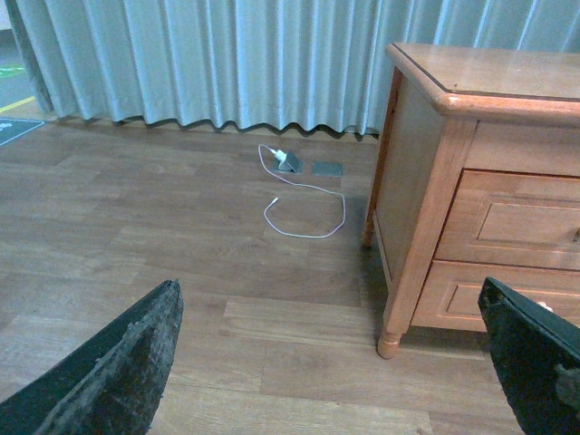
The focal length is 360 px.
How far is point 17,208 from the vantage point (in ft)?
3.65

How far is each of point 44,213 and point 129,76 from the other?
0.81 m

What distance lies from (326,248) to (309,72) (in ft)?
2.92

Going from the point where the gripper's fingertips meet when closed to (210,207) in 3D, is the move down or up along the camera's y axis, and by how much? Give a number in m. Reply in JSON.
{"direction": "up", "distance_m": 0.069}

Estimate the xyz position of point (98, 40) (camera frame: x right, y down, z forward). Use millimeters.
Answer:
(-801, -764, 1498)

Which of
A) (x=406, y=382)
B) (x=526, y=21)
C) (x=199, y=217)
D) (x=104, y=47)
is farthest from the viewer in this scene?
(x=104, y=47)

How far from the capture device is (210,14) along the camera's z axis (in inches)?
56.51

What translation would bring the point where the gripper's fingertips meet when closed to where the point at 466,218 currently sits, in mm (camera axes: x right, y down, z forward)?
(235, -27, 395)

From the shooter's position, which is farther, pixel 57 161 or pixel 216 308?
pixel 57 161

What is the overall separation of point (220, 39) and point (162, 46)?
254mm

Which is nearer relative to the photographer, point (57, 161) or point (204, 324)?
point (204, 324)

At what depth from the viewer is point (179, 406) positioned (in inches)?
24.38

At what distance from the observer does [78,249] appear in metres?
0.97

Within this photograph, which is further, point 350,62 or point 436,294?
point 350,62

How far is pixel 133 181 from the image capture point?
1277mm

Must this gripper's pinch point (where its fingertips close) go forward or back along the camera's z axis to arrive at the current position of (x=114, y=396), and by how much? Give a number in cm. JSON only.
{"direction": "back", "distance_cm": 3.1}

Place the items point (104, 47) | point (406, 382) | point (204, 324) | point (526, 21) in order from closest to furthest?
point (406, 382) < point (204, 324) < point (526, 21) < point (104, 47)

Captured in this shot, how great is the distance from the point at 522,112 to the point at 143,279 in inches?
32.49

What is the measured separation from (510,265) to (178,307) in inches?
22.24

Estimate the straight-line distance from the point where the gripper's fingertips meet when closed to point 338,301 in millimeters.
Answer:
761

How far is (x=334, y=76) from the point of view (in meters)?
1.56

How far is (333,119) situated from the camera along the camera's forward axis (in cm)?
167.0

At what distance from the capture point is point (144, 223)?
3.510 feet

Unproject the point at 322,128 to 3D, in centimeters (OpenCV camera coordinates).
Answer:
(15.8, -46.0, 175.9)

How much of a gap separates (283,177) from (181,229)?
454 mm

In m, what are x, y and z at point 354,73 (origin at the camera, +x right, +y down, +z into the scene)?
(0.279, -0.639, 1.546)

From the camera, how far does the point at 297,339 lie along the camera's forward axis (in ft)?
2.45
